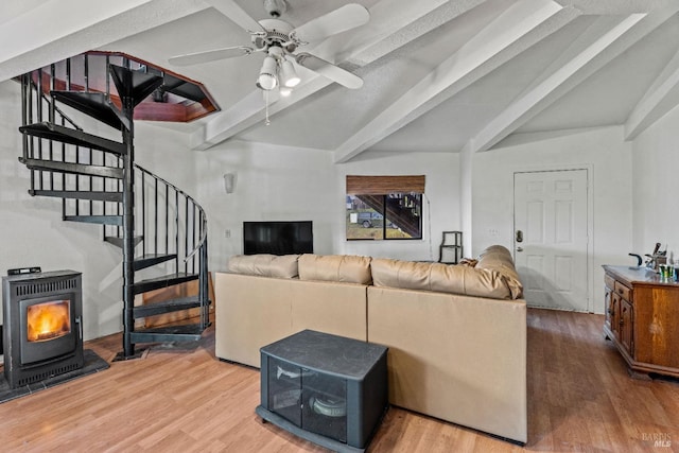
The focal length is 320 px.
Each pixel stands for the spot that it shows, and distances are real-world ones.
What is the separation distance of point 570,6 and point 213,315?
465 cm

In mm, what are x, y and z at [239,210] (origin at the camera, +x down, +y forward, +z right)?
(-244, 4832, -1536)

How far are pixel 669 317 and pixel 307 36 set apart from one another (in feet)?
10.9

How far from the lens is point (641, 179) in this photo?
370 cm

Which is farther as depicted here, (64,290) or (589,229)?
(589,229)

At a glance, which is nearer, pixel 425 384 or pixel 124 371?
pixel 425 384

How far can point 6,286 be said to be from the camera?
2365 mm

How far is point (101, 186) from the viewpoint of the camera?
356cm

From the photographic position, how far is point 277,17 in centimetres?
211

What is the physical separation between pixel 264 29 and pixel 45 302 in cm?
269

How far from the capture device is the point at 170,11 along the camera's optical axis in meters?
1.82

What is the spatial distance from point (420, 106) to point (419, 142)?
160 cm

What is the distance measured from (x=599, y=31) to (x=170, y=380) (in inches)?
173

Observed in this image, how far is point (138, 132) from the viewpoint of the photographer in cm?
383

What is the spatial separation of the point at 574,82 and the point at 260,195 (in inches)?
162

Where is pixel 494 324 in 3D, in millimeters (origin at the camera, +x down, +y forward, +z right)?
(555, 1792, 883)

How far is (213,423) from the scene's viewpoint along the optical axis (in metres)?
1.98

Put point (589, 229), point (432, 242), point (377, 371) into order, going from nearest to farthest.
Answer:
1. point (377, 371)
2. point (589, 229)
3. point (432, 242)

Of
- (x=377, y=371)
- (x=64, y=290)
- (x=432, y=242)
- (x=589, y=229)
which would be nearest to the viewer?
(x=377, y=371)

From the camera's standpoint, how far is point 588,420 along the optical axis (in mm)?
1979

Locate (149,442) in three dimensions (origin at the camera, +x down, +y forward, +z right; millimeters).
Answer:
(1243, 1812, -1094)

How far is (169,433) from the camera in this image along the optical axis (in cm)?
189
